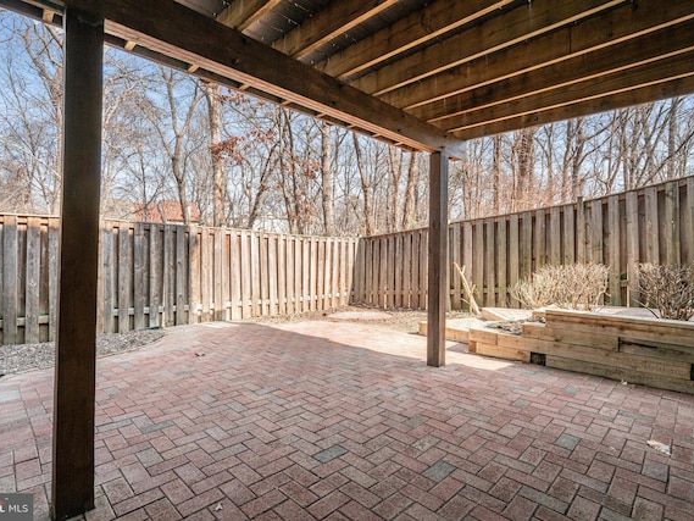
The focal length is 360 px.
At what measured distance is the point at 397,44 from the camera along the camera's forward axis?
246 cm

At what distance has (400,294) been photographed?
827 centimetres

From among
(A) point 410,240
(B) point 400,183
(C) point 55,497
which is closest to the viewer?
(C) point 55,497

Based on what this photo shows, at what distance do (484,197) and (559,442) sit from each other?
11.4 meters

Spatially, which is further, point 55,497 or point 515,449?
point 515,449

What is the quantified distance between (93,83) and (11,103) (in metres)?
10.9

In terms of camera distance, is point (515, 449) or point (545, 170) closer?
point (515, 449)

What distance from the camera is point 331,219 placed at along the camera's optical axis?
11078mm

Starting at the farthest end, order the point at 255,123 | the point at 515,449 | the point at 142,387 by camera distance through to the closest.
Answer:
1. the point at 255,123
2. the point at 142,387
3. the point at 515,449

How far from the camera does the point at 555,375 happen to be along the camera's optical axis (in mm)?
3638

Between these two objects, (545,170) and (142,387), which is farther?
(545,170)

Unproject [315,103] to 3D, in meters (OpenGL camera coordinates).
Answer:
(-0.25, 1.23, -2.79)

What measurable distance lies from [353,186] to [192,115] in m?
6.88

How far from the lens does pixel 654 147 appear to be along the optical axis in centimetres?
1115

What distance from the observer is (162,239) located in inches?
228

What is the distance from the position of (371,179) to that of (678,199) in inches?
432

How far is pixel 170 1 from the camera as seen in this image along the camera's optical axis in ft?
6.30

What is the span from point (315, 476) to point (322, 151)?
10234 millimetres

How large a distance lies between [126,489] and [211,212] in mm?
13342

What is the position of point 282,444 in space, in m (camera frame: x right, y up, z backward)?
(-0.40, -1.15, -2.23)

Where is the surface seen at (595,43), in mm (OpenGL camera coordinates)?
(1632, 1425, -2391)

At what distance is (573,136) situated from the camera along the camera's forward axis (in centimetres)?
1180

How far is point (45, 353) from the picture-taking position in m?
4.22
